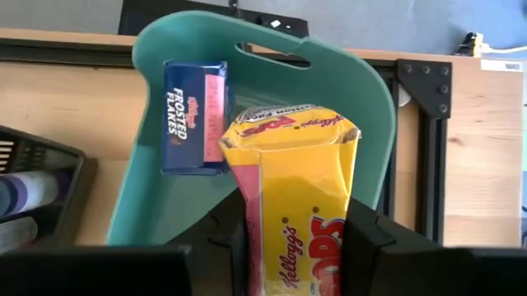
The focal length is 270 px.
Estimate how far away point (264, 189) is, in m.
0.074
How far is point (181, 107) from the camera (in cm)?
16.9
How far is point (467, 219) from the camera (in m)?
0.306
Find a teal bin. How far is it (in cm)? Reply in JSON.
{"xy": [163, 202], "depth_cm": 26.4}
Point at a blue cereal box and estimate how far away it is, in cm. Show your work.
Location: (196, 98)
Edge pixels: (194, 174), (197, 64)
Apparent size = sqrt((197 - 194)^2 + (174 - 64)^2) = 110 px
Actual size ≈ 7.1 cm
Depth = focal length * actual size / apparent size = 270 * 7.1 / 110 = 17.4 cm
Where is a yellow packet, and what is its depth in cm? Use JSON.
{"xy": [288, 145], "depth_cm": 7.4}
